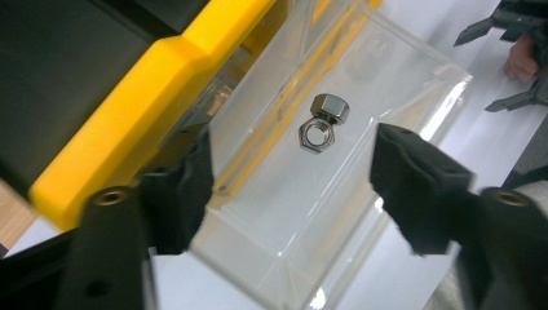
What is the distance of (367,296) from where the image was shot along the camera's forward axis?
0.380 metres

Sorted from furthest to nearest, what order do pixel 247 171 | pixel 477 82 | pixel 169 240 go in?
pixel 477 82 > pixel 247 171 > pixel 169 240

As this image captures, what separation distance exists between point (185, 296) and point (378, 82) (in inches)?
16.19

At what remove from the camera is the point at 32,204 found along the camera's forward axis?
0.088 m

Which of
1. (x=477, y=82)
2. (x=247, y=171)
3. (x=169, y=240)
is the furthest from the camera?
(x=477, y=82)

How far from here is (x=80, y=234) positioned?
6.0 centimetres

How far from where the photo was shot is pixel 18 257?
6.4 cm

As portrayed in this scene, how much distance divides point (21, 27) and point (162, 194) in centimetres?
7.8

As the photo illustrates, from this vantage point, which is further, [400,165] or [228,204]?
[228,204]

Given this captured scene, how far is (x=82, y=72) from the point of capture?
0.090m

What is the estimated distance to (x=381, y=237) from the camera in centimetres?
39.1

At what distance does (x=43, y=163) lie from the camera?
0.086 meters

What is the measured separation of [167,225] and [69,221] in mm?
35

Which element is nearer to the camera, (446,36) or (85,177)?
(85,177)

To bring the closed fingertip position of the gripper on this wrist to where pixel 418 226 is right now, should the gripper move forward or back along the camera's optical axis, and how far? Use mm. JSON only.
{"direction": "back", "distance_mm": 26}

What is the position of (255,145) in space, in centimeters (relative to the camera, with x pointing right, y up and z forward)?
(-2.5, 1.3, 37.3)

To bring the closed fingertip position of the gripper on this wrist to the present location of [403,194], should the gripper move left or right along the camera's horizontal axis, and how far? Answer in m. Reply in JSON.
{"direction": "right", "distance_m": 0.037}

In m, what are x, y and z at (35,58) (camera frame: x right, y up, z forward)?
(-0.078, 0.032, 0.091)

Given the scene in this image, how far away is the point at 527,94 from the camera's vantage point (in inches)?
12.56

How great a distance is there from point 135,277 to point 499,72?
534 mm

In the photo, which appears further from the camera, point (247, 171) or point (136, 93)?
point (247, 171)

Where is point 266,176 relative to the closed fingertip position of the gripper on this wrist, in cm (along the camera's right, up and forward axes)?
(-1.5, -3.5, 29.4)

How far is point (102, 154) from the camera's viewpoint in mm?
86

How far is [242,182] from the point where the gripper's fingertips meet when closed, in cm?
28.0

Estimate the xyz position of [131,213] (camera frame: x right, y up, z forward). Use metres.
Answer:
(-0.034, -0.014, 0.067)

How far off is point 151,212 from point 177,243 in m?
0.012

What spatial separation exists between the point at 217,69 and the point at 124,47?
3.1cm
